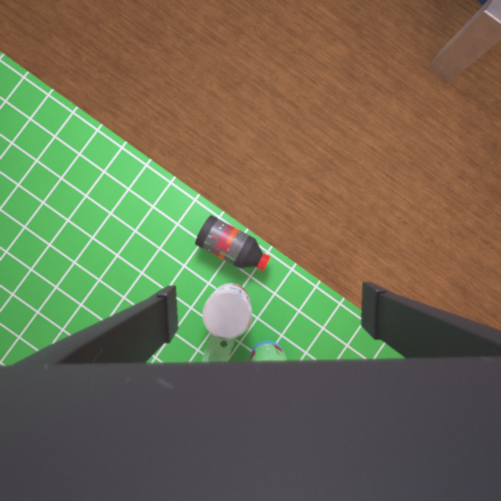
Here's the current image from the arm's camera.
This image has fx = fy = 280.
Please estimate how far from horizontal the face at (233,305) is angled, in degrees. 0
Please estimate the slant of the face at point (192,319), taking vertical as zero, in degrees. 90
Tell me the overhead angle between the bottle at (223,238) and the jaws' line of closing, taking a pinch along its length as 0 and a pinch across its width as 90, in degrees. 29
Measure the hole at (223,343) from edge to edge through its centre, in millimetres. 12
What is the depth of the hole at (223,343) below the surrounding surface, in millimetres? 9
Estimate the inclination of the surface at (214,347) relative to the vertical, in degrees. 90
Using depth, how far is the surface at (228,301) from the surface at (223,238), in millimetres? 110
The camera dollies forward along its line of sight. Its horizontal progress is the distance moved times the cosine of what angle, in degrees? 88
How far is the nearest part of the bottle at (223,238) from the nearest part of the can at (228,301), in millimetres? 31
